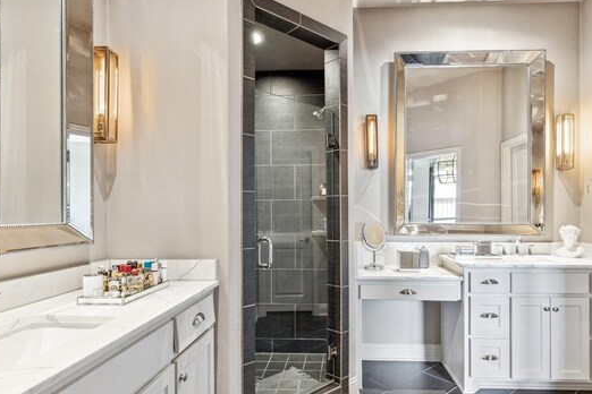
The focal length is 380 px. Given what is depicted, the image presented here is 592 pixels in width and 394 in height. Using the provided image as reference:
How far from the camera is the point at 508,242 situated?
10.4 feet

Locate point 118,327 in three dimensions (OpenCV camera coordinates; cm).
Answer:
(-56, 41, 120)

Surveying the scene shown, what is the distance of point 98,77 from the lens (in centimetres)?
194

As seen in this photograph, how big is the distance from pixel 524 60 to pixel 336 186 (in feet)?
6.80

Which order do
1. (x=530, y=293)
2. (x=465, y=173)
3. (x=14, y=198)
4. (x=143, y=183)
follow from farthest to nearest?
(x=465, y=173) > (x=530, y=293) > (x=143, y=183) > (x=14, y=198)

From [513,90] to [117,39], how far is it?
302cm

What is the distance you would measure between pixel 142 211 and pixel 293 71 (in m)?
2.21

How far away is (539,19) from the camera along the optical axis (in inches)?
127

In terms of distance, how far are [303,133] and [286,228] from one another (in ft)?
2.83

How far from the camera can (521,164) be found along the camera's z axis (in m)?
3.18

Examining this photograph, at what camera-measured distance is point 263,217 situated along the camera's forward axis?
3.33 metres

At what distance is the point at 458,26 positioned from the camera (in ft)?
10.8

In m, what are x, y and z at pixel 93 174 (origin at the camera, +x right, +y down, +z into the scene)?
(-0.98, -0.10, 1.88)

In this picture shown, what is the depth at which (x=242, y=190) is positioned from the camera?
210 centimetres

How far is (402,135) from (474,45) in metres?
1.00

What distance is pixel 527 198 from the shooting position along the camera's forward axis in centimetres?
316

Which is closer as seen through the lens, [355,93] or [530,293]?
[530,293]

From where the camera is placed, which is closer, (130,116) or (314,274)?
(130,116)

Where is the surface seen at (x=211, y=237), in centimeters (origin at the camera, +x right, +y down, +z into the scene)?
(-45, 22, 205)

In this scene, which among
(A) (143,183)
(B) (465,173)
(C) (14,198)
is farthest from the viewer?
(B) (465,173)

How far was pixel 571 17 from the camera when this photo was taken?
3.22m

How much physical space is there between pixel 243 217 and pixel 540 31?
3.08 meters

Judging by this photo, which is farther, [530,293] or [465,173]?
[465,173]
